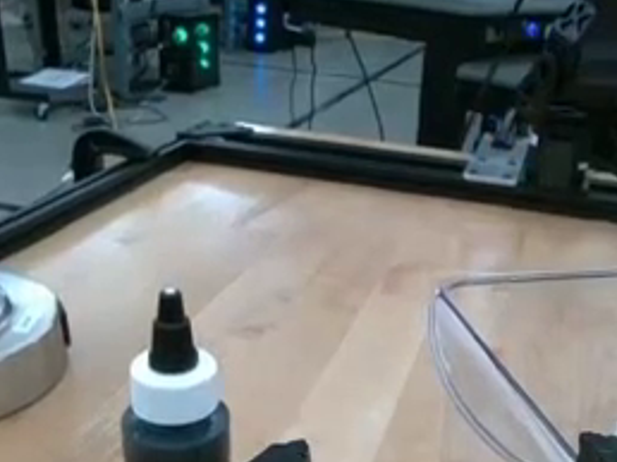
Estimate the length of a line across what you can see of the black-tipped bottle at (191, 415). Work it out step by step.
Real size ≈ 3.2 cm
Edges: (125, 415), (228, 415)
Size in the image = 228 − 125 = 103 px
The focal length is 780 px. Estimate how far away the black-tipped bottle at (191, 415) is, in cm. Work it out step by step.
Distance = focal length × real size ÷ size in the image = 780 × 3.2 ÷ 103 = 24.2 cm
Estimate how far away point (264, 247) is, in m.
0.573
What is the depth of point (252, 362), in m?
0.428
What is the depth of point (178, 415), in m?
0.238
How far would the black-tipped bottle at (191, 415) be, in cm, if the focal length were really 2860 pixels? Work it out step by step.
Distance = focal length × real size ÷ size in the image = 2860 × 3.2 ÷ 103 = 88.9 cm
